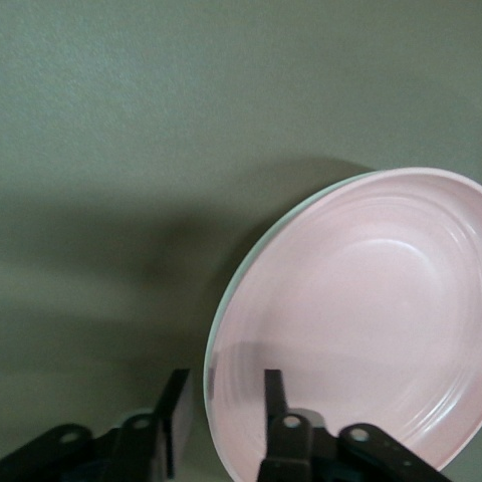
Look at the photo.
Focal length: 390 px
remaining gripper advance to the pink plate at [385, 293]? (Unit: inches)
2.4 inches
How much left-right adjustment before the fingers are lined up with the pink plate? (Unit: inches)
Right 3.4 inches
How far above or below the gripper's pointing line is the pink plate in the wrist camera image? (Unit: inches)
Up 1.2 inches
